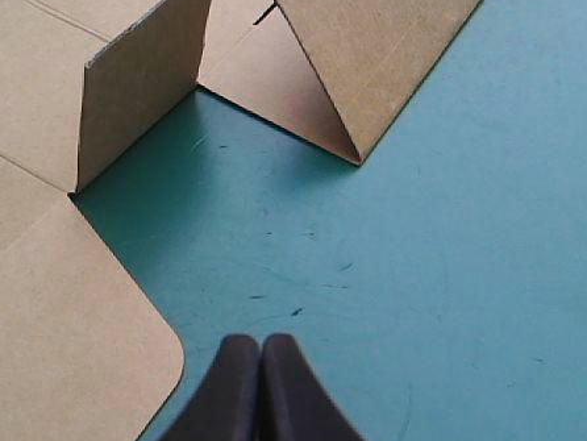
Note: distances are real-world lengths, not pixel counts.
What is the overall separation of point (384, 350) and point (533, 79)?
0.192m

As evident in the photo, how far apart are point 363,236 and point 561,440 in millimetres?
113

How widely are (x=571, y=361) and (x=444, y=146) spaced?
0.393 ft

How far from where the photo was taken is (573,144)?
1.142ft

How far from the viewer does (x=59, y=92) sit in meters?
0.341

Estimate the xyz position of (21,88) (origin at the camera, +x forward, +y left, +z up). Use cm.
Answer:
(34.0, 14.5, 7.0)

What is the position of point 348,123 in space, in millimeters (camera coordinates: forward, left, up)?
(319, -27, 48)

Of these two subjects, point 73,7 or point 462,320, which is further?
point 73,7

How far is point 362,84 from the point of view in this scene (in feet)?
1.071

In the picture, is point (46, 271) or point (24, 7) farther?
point (24, 7)

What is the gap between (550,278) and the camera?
301 millimetres

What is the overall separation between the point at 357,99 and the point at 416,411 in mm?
150

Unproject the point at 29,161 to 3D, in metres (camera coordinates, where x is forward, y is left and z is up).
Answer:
(0.313, 0.130, 0.029)

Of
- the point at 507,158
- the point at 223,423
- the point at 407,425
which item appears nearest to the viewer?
the point at 223,423

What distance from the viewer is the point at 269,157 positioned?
328mm

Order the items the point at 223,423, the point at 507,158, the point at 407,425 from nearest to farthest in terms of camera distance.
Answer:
the point at 223,423 < the point at 407,425 < the point at 507,158

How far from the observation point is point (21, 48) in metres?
0.358

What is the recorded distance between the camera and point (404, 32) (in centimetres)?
35.1

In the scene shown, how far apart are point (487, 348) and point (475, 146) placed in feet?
0.367

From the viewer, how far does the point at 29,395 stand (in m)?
0.248

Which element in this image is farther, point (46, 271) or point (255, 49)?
point (255, 49)

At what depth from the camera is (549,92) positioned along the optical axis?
0.369m

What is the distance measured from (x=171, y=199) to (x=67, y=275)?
0.060 m
